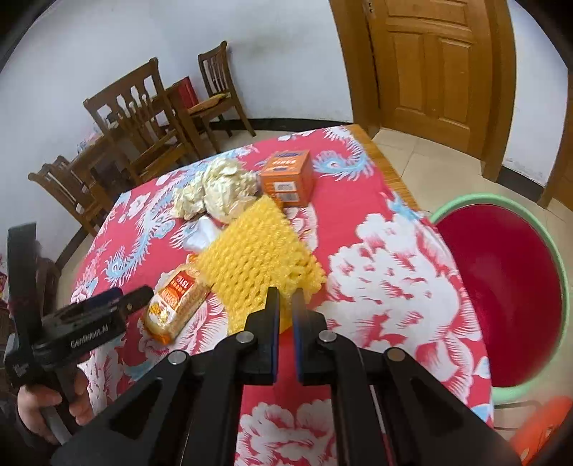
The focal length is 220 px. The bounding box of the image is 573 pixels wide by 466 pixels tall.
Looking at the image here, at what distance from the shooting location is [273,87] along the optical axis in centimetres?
139.2

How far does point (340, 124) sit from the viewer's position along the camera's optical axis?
1343 millimetres

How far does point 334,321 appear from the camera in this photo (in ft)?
0.49

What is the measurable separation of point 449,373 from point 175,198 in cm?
34.8

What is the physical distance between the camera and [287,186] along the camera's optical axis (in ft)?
0.71

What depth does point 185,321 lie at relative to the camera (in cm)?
17.6

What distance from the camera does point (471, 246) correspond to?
0.24 metres

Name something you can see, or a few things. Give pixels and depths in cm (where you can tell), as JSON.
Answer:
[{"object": "orange box", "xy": [287, 176], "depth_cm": 20.8}, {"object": "red flowered tablecloth", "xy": [375, 257], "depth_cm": 17.4}, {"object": "yellow foam fruit net", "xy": [258, 250]}]

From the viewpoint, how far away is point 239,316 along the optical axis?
13.3 cm

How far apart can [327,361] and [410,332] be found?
0.324ft

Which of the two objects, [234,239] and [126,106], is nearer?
[234,239]

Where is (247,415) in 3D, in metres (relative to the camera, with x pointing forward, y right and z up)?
(0.117, -0.027, -0.126)

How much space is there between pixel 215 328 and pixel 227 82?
1.85 meters

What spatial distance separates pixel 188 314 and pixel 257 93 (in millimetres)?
1832

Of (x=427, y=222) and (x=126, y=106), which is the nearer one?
(x=427, y=222)

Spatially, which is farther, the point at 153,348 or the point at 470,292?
the point at 470,292

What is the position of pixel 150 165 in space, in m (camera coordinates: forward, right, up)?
(0.962, -0.706, 0.378)

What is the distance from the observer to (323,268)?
182 millimetres
